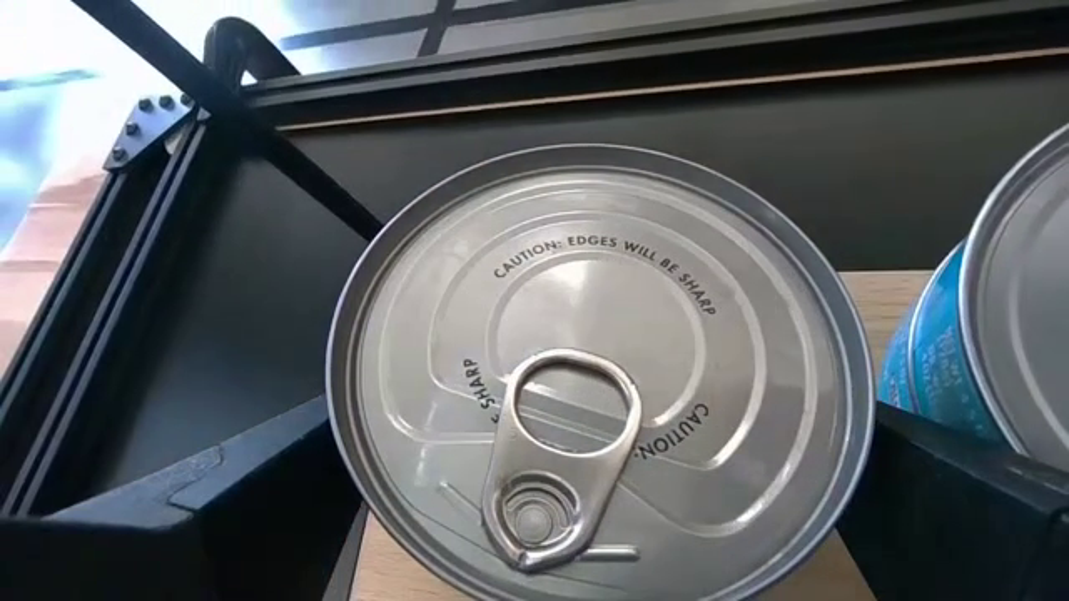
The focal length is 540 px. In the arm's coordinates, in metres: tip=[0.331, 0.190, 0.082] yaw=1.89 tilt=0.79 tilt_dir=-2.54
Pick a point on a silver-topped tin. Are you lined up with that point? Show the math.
Silver-topped tin: pixel (603, 349)
Where the gripper would land if it went straight down: (589, 399)
Error right in the picture ~ 0.007 m
Error up in the picture ~ 0.003 m
Picture right, in the arm's axes = (cos(yaw), sin(yaw)) = (cos(1.89), sin(1.89)) = (-0.314, 0.949)
Picture up, in the arm's axes = (-sin(yaw), cos(yaw)) = (-0.949, -0.314)
Move = error right * picture right + error up * picture up = 0.007 * (-0.314, 0.949) + 0.003 * (-0.949, -0.314) = (-0.005, 0.006) m
Target = tip + move = (0.331, 0.190) + (-0.005, 0.006) = (0.326, 0.196) m
Distance to move = sqrt((-0.005)**2 + 0.006**2) = 0.008 m
Lined up (within 0.02 m)? 0.008 < 0.02, so yes
